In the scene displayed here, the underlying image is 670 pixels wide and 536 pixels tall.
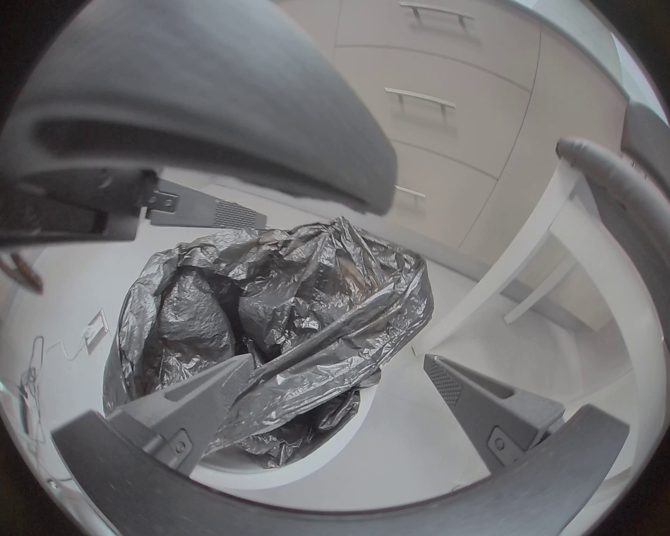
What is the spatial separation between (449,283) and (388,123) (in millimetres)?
496

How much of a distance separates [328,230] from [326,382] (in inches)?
5.55

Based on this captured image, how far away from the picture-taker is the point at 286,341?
16.1 cm

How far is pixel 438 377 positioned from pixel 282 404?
0.273 ft

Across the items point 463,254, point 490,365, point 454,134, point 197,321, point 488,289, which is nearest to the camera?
point 197,321

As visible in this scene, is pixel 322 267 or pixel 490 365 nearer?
pixel 322 267

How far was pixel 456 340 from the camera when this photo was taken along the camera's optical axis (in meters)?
0.392

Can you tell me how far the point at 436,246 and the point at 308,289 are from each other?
51.5cm

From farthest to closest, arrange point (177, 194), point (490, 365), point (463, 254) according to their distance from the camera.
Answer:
point (463, 254)
point (490, 365)
point (177, 194)

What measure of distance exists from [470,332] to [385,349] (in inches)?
18.69

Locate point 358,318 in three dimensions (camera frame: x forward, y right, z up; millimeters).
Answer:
(109, 14, -31)

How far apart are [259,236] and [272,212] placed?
56.3 cm

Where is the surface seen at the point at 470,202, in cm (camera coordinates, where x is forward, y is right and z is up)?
(37.0, 33.5, 16.4)

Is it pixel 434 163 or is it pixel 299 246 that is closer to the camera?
pixel 299 246

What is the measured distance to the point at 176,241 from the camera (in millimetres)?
538

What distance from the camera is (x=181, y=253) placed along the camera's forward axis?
153 mm

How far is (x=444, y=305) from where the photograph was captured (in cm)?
47.0

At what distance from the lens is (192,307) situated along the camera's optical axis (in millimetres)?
149

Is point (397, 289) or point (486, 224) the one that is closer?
point (397, 289)

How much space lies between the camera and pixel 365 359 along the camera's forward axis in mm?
99

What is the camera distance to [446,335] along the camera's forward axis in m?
0.287

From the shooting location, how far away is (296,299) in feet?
0.549

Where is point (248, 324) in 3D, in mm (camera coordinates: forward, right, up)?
(175, -92, -59)
